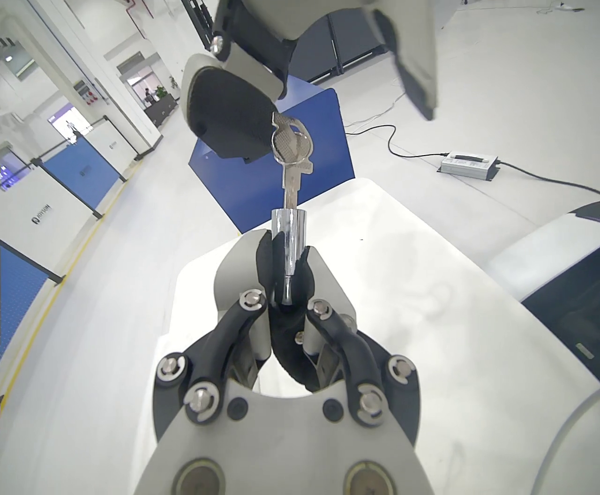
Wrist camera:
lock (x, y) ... (289, 224)
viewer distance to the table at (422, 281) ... 0.36 m
